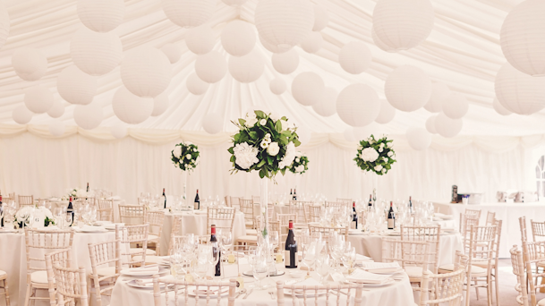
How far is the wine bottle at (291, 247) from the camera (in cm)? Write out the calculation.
Endpoints: (291, 220), (291, 268)
Physical span ~ 37.3 cm
Span in pixels = 268 - 220 = 48 px
Focal length ~ 600 px
Distance = focal length * physical span / span in pixels = 600 * 37.3 / 48 = 466.2 cm
